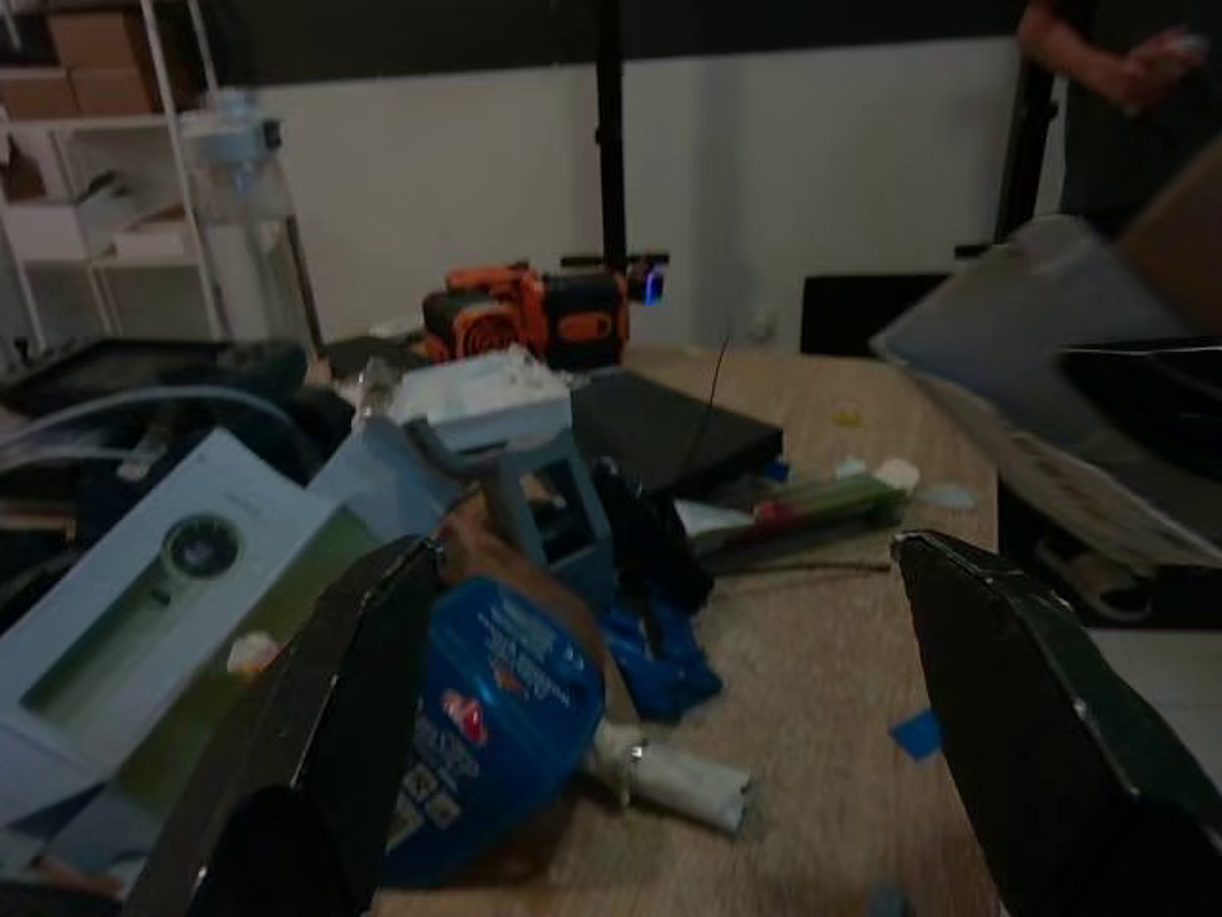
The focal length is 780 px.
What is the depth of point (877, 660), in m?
0.371
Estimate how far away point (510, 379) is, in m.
0.573
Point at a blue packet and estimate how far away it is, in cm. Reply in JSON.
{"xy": [485, 719], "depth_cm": 26.3}
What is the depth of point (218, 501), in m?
0.347
